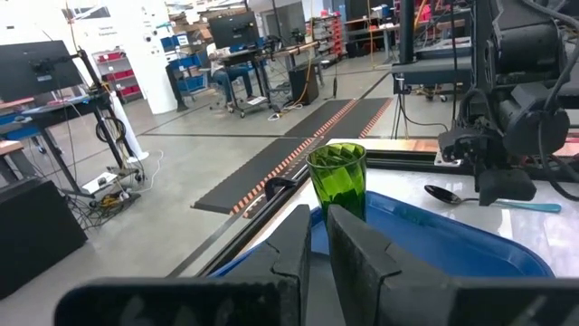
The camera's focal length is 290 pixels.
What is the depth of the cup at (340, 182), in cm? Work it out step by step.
Actual span ≈ 8.2 cm
Opposite edges: (313, 182), (365, 182)
Span in the image = 365 - 313 = 52 px
Depth = focal length * actual span / span in the image = 290 * 8.2 / 52 = 45.7 cm
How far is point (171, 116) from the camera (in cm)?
584.3
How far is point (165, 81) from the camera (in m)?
5.673
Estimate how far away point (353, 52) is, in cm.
587.4
